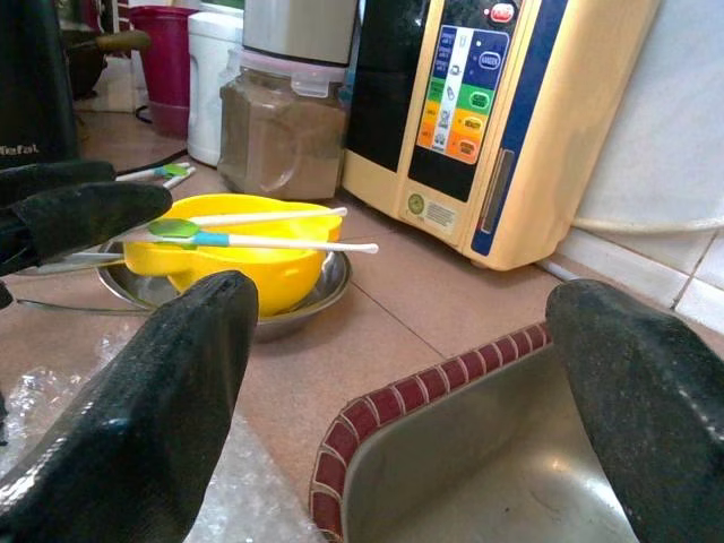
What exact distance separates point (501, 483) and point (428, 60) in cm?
36.5

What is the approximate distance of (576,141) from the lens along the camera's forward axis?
0.36 meters

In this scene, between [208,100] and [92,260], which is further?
[208,100]

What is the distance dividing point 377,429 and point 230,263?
118mm

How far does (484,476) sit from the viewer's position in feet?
1.23

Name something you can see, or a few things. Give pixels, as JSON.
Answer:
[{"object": "water purifier", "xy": [509, 126]}]

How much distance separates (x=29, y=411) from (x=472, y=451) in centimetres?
28.6

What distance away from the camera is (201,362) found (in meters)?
0.07

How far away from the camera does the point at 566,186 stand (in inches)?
15.06

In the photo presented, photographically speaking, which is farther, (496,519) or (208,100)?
(208,100)

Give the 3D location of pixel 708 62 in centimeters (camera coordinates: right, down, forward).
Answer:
(29.0, -16.9, 37.7)

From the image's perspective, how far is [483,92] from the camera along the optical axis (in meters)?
0.35

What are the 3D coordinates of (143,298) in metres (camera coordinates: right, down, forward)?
(-0.124, 0.018, 0.260)

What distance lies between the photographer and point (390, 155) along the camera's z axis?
0.44 m

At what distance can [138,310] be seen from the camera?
0.28m

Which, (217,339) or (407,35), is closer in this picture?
(217,339)

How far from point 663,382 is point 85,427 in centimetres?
7.9

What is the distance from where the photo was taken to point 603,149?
0.45 meters
